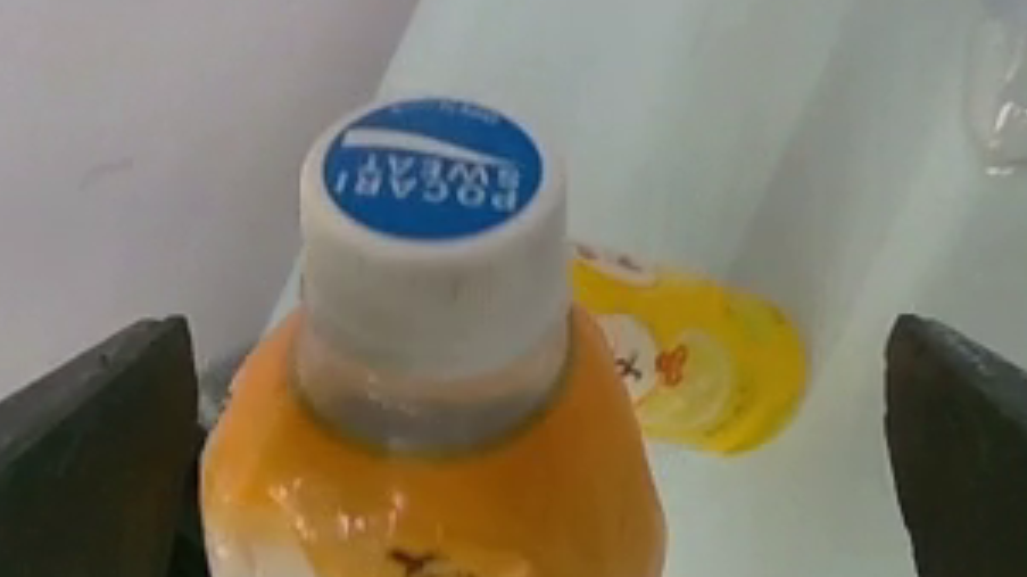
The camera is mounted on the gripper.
Prompt: To pick up the pale whitish cap, how wide is it across? In cm, please. Round it. Reply in plain English.
Response: For the pale whitish cap, the width is 3 centimetres.

Prompt: What's the distance to the pale whitish cap from the camera position? In cm, please. Round it. Reply in plain English.
Response: The pale whitish cap appears at a camera distance of 14 centimetres.

